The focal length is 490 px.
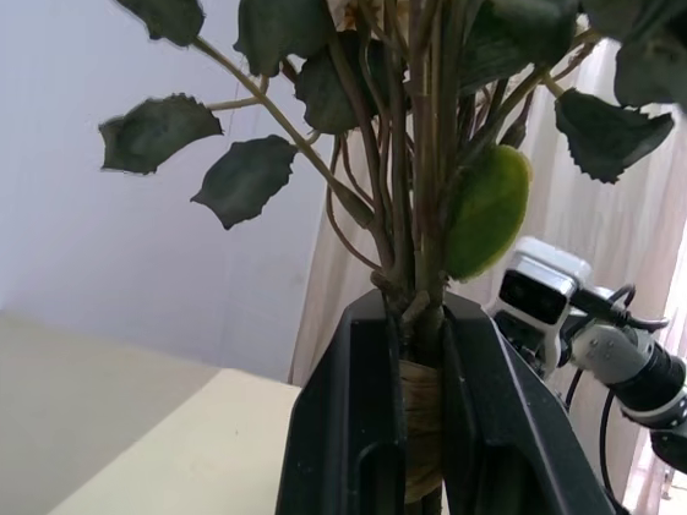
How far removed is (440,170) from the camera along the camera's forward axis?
0.081 meters

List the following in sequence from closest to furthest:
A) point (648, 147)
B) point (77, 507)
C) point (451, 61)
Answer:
point (451, 61)
point (648, 147)
point (77, 507)

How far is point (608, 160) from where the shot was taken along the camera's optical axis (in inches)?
3.89

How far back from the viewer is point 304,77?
0.307 ft

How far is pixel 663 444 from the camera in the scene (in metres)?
0.371

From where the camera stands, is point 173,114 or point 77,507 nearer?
point 173,114

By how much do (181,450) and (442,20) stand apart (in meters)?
0.536

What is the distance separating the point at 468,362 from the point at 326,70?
0.058m

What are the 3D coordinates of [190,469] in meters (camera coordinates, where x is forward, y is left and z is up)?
(0.486, 0.155, -0.216)

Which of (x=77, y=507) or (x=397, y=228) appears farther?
(x=77, y=507)

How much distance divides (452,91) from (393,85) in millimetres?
10

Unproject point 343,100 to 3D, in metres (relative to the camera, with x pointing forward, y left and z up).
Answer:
(0.090, 0.000, 0.029)

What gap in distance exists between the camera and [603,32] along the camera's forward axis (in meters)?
0.078

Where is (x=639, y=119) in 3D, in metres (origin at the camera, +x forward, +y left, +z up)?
(0.095, -0.060, 0.028)

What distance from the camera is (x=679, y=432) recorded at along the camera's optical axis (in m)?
0.359

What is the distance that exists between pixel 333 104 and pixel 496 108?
0.030 m

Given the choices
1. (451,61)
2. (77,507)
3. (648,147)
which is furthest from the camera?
(77,507)

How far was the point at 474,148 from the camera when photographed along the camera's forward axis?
0.274 feet

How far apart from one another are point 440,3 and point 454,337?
2.06 inches

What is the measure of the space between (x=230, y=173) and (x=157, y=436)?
0.508 m

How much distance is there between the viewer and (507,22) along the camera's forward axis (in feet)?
0.247

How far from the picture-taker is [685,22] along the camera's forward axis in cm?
7.4
